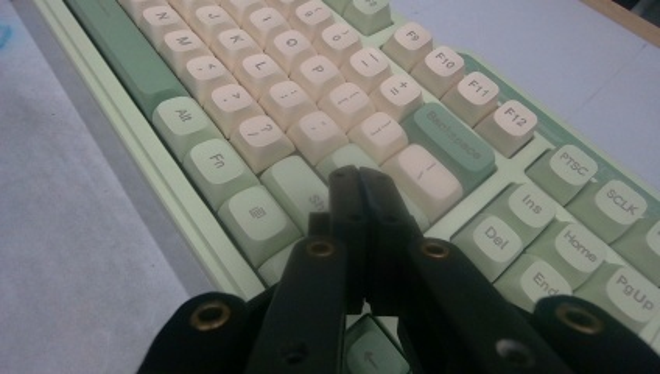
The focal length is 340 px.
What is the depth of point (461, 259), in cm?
6.7
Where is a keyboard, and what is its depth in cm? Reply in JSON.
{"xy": [257, 92], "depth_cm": 13.1}
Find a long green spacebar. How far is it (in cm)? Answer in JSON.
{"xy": [151, 84], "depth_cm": 12.4}
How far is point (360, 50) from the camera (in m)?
0.14
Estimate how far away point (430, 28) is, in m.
0.22
